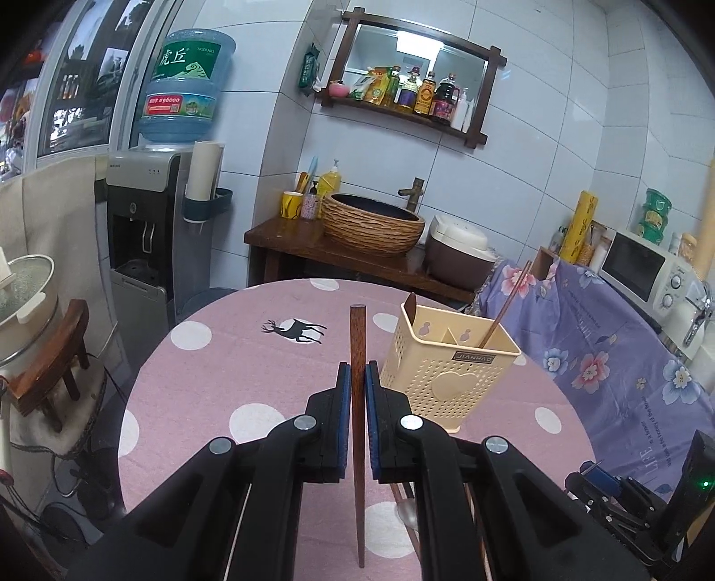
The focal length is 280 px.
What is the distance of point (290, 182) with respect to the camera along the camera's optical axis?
111.0 cm

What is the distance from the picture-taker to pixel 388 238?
85.2cm

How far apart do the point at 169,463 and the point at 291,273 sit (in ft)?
2.72

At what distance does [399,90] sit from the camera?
2.919ft

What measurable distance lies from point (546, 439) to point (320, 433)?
1.559 ft

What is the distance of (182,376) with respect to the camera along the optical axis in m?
0.30

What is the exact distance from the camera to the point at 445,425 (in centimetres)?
33.1

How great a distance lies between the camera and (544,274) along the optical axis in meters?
1.16

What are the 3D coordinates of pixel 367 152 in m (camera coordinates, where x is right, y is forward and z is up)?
(0.040, 1.094, 0.656)

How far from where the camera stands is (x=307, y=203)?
1.08 m

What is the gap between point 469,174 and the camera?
3.585 feet

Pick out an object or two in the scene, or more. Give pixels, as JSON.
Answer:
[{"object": "long chopstick", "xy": [356, 340]}]

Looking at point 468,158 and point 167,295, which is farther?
point 468,158

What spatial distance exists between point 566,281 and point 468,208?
0.57 metres

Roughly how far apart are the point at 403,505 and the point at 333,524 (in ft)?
0.26

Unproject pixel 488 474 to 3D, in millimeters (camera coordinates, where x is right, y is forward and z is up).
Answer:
(34, 55, -46)

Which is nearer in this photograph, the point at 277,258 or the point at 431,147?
the point at 277,258

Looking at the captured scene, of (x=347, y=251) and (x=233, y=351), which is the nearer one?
(x=233, y=351)
